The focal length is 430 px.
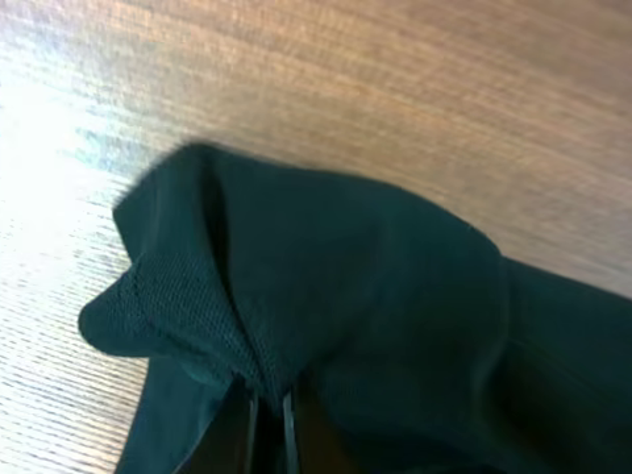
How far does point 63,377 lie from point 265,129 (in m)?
0.125

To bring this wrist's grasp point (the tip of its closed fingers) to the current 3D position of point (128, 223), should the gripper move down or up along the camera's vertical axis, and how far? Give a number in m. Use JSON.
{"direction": "up", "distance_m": 0.039}

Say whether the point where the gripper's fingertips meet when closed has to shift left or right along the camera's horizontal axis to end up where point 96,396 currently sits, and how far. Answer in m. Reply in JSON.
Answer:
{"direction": "left", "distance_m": 0.074}

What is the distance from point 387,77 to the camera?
0.607 feet

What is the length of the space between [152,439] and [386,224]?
12.4 cm

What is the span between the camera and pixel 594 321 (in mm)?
196

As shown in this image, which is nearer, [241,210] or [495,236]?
[241,210]

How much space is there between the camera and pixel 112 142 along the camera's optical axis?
161 mm

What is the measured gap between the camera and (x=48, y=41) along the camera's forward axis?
0.517 feet

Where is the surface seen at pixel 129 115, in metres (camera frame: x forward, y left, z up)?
(0.163, 0.074, 0.048)

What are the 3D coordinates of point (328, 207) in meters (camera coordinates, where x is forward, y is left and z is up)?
(0.172, -0.005, 0.012)

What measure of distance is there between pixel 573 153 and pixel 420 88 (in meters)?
0.076

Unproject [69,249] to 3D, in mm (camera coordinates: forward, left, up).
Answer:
(156, 95, -5)

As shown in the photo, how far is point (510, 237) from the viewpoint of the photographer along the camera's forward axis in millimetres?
193

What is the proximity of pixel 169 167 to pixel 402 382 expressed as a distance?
12.5 cm

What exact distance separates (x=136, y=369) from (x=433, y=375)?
11.9cm

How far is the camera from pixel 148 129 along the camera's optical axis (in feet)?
0.538

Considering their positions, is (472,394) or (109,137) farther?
(472,394)

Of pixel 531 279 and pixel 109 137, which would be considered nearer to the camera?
pixel 109 137

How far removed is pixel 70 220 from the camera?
157mm

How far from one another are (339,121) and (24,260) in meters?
0.136

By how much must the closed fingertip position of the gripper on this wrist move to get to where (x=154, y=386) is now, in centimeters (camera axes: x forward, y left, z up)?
(6.4, 5.2, -2.4)

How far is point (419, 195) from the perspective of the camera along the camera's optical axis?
185mm

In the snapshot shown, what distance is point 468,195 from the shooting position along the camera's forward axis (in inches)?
7.48

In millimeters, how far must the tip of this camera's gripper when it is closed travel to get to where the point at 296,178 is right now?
98
